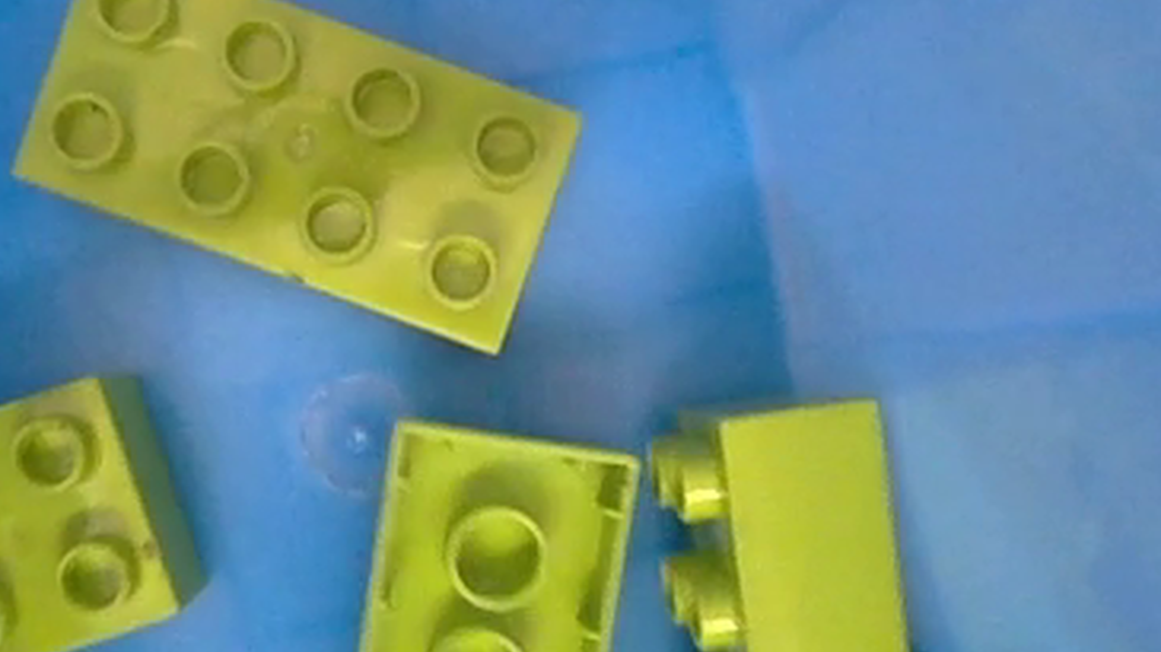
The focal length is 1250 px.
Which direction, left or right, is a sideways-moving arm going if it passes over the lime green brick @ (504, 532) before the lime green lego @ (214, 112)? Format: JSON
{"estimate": "left"}
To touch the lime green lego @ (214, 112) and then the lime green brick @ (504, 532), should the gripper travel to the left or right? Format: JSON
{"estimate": "right"}
